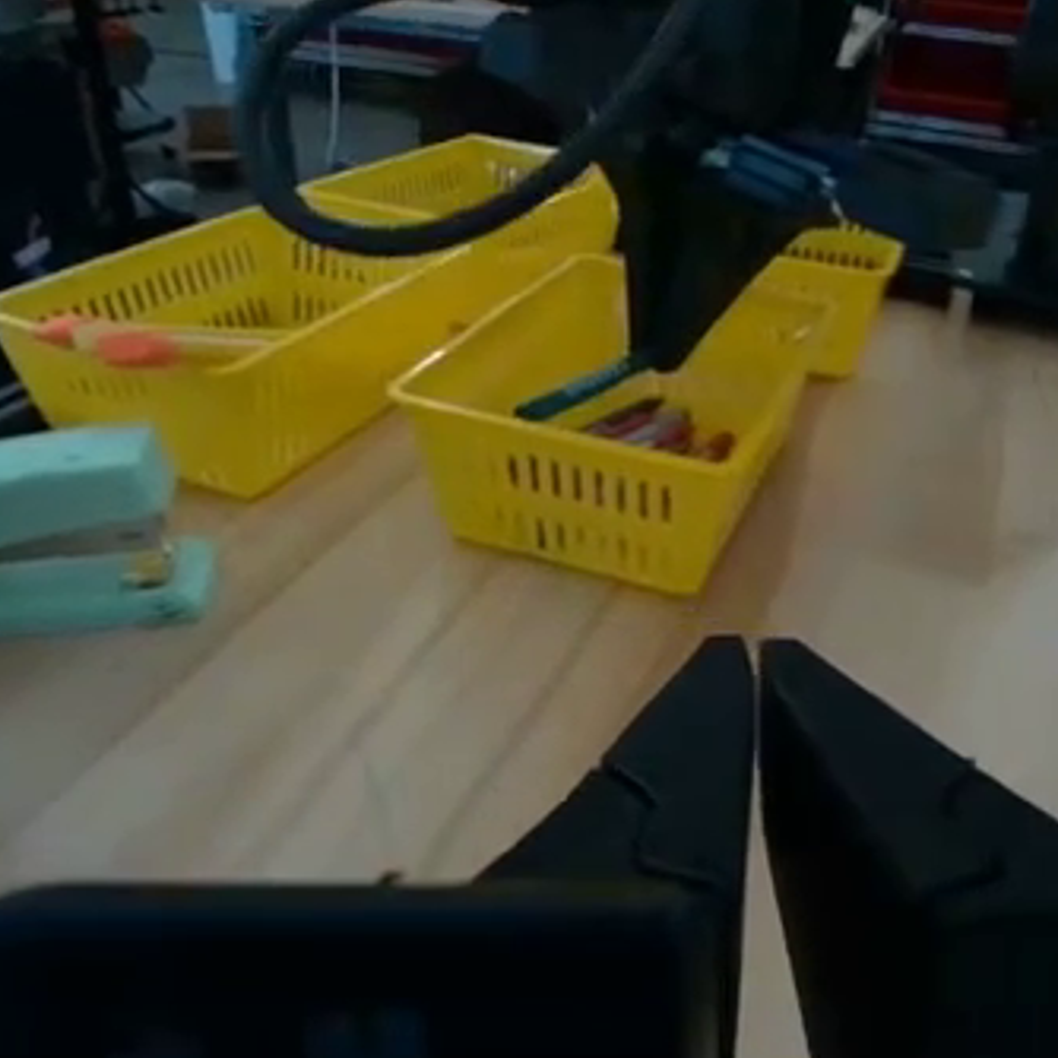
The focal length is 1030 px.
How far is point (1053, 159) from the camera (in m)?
0.530
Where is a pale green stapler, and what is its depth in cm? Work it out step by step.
Location: (45, 505)
Edges: (21, 440), (37, 632)
Size in pixels = sqrt((37 - 21)**2 + (632 - 440)**2) = 193 px
True size ~ 5.4 cm
Distance from the camera = focal length * true size / size in pixels = 1030 * 5.4 / 193 = 28.8 cm
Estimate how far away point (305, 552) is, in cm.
33.3
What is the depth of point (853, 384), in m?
0.476
